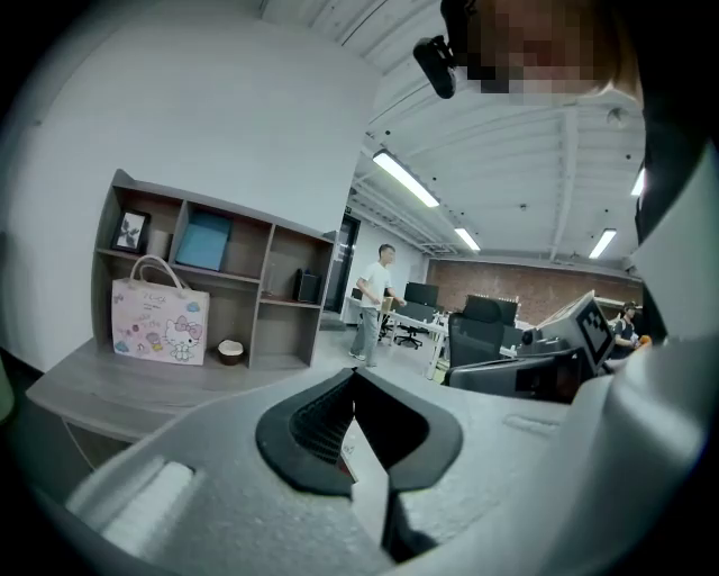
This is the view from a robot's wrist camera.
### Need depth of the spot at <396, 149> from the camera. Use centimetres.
181.5 centimetres

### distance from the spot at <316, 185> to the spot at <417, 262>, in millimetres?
5165 millimetres

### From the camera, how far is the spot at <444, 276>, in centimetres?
502.1 centimetres

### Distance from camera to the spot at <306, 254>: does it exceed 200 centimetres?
no

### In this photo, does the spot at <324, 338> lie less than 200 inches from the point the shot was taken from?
yes

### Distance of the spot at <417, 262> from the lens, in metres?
5.375 metres

